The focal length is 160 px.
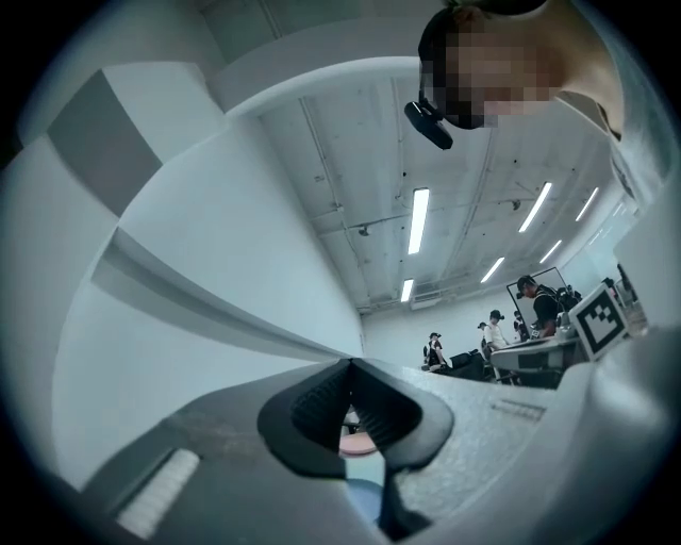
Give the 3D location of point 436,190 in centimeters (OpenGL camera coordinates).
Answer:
(150.6, 143.4, -227.2)

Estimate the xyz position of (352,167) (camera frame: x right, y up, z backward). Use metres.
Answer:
(0.084, 1.383, -1.813)

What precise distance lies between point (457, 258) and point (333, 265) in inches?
133.52

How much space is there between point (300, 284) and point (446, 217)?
9.784 ft

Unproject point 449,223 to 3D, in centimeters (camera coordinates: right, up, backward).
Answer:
(211.7, 109.0, -286.8)

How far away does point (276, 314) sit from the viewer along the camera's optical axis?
0.968 metres

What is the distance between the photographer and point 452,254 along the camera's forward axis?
12.206ft

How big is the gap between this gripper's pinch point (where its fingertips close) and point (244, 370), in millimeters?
991

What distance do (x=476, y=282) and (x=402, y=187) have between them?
465.6 cm

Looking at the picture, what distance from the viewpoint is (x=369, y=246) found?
309.1cm

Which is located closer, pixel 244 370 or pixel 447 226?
pixel 244 370

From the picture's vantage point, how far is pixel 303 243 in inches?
69.96

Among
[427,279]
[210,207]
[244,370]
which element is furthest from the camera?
[427,279]

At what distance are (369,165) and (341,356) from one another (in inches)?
116.17

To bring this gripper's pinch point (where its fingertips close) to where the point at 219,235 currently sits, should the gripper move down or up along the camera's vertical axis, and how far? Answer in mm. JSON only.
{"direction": "up", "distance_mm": 244}

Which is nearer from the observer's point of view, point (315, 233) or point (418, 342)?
point (315, 233)

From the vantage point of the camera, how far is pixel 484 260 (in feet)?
13.755

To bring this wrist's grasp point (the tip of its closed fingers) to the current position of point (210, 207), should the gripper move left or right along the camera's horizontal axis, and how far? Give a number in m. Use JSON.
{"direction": "left", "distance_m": 0.643}

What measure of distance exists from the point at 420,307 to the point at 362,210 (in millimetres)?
4182

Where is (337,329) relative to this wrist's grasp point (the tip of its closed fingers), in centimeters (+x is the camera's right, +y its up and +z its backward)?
(-13.4, -76.3, -226.2)

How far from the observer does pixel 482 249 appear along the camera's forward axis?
375.0 cm

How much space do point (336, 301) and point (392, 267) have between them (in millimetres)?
1764

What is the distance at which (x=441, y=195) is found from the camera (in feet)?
7.746

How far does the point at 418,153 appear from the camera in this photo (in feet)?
5.896

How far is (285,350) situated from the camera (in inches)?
47.73

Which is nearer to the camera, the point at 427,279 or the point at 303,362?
the point at 303,362

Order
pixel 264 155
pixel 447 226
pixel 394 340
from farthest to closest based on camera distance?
1. pixel 394 340
2. pixel 447 226
3. pixel 264 155
